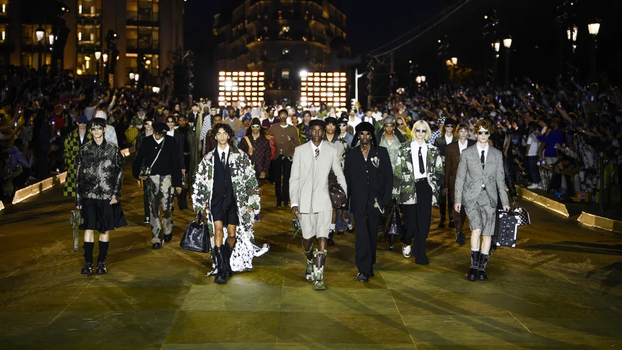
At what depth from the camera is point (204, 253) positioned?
11.6m

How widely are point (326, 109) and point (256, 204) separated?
2456cm

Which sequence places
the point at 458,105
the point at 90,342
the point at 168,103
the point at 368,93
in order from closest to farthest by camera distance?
the point at 90,342, the point at 458,105, the point at 168,103, the point at 368,93

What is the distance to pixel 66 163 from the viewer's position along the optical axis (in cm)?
1334

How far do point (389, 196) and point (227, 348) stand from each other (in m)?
3.63

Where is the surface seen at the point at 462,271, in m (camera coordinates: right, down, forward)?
(1.91, 1.23, 10.72)

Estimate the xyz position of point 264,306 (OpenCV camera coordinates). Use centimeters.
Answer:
(-47, 133, 858)

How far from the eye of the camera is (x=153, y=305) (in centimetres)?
865

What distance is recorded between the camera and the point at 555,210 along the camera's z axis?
17.8 m

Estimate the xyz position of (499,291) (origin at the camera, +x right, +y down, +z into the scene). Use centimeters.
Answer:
(211, 131, 949)

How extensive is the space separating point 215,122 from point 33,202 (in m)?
4.40

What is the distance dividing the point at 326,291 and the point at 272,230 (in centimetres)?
510

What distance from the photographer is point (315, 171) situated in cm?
959

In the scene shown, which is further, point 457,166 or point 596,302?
point 457,166

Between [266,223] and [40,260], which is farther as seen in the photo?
[266,223]

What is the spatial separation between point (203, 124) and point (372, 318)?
13798 millimetres

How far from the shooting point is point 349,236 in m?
13.9

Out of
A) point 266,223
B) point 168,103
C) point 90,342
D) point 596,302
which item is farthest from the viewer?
point 168,103

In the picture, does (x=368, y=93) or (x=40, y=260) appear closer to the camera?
(x=40, y=260)

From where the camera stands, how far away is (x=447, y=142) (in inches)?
615

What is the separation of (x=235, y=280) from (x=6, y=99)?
13.3 meters

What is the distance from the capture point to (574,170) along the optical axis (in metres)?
18.6

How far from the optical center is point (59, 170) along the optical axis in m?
24.0
